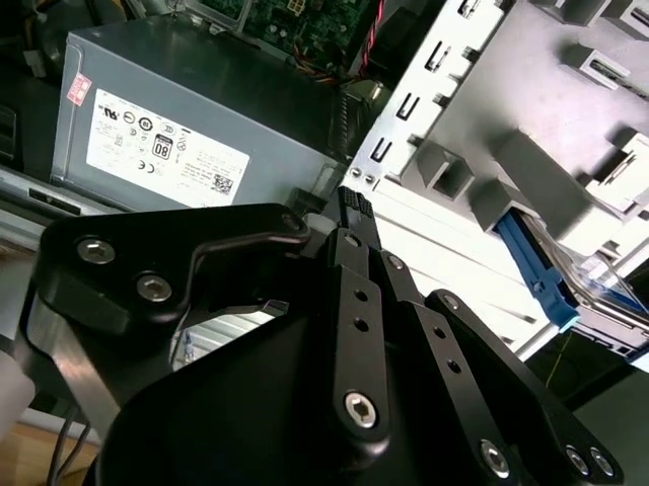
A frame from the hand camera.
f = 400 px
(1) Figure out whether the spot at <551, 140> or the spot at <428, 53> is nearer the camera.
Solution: The spot at <428, 53>.
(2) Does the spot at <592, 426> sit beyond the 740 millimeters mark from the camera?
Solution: Yep.
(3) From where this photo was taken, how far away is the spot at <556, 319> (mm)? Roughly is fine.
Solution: 251 millimeters.
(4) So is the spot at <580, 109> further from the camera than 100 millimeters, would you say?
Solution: Yep.
